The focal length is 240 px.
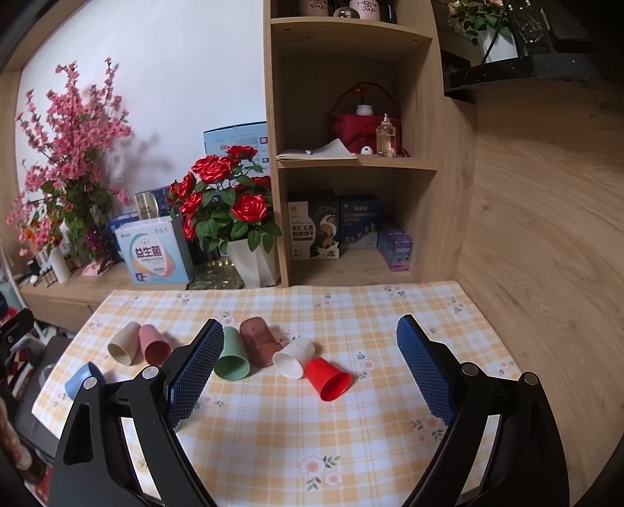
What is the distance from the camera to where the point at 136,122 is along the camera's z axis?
2.429 feet

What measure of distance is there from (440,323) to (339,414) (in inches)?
13.40

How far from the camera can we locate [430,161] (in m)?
0.55

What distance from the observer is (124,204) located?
0.92m

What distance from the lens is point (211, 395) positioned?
0.38m

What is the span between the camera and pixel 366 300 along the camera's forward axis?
631 mm

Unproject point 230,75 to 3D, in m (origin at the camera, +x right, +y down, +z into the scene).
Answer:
(-0.296, -0.703, 0.689)

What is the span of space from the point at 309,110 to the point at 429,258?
64.8cm

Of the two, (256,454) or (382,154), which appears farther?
(382,154)

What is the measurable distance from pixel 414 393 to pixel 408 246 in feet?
1.63

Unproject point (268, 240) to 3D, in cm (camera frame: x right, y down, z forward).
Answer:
(-9.5, -4.3, 57.6)

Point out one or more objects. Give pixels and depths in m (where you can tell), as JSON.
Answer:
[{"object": "white cup", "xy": [293, 357], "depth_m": 0.402}, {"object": "red cup", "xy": [328, 379]}]

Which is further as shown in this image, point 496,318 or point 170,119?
point 170,119

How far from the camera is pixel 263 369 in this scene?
44.3cm

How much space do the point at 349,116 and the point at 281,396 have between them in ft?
2.52

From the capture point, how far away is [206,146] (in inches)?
29.83

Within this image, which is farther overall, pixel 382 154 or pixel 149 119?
pixel 149 119

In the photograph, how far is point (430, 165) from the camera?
536 millimetres
